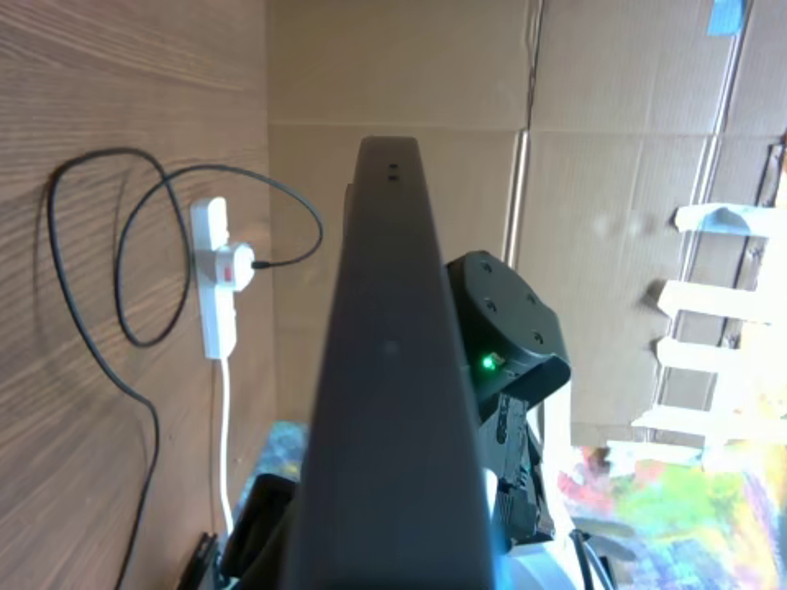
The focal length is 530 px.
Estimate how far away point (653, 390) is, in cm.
100.7
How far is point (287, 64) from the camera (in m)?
0.900
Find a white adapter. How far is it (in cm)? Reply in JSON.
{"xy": [225, 271], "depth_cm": 63.3}
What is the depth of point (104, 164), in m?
0.441
